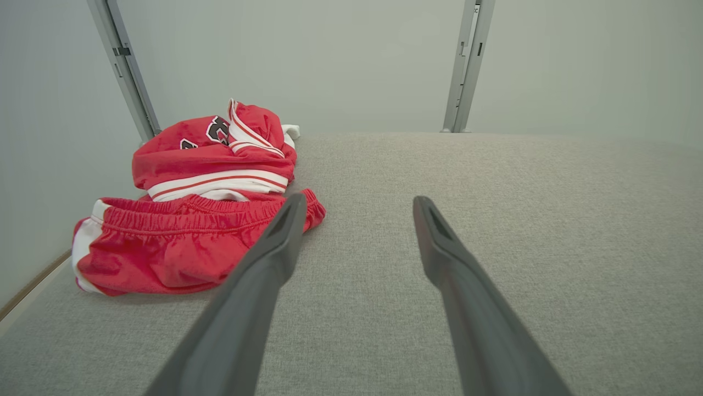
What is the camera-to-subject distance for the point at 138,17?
0.70 meters

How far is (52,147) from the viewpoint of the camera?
0.52 meters

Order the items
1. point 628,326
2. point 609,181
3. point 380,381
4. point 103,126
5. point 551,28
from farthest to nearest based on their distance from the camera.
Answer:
1. point 551,28
2. point 103,126
3. point 609,181
4. point 628,326
5. point 380,381

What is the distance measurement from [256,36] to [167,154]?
60.4cm

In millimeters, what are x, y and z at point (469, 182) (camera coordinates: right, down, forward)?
(158, -10, 356)

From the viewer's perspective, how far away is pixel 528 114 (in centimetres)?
85.6

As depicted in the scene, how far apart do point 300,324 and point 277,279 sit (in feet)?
0.52

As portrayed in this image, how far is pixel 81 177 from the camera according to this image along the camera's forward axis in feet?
1.91

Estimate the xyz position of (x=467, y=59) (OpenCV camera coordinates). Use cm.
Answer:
(34.5, -38.6, 78.3)

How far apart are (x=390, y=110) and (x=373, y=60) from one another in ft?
0.53

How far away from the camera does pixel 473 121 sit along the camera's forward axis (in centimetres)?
88.3

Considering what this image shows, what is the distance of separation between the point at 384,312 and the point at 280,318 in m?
0.09

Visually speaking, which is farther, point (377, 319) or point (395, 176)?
point (395, 176)

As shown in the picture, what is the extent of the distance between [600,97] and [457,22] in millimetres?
519

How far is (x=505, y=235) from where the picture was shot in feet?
0.91

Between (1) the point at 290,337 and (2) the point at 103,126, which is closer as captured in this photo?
(1) the point at 290,337

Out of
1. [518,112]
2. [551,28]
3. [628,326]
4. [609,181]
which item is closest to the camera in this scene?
[628,326]

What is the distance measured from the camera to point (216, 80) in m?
0.81

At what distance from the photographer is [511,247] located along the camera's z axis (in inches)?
10.45

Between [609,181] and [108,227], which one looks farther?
[609,181]

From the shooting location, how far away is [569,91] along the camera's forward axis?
2.644 feet

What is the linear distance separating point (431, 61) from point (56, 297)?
0.89m

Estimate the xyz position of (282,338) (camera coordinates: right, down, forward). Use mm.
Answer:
(-53, 114, 205)
